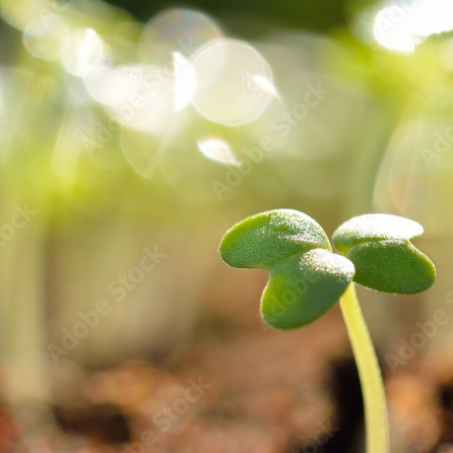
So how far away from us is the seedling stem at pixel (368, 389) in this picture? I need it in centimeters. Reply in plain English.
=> The seedling stem at pixel (368, 389) sits 10.1cm from the camera.
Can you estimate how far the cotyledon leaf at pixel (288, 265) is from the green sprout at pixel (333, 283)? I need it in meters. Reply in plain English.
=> The green sprout at pixel (333, 283) and the cotyledon leaf at pixel (288, 265) are 0.006m apart.
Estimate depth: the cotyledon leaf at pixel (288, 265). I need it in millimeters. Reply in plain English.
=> In camera coordinates, the cotyledon leaf at pixel (288, 265) has a depth of 89mm.
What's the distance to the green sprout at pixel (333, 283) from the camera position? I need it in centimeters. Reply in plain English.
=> The green sprout at pixel (333, 283) sits 8.5cm from the camera.
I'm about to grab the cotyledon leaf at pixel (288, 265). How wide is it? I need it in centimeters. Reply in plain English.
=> Side to side, the width of the cotyledon leaf at pixel (288, 265) is about 1.1cm.
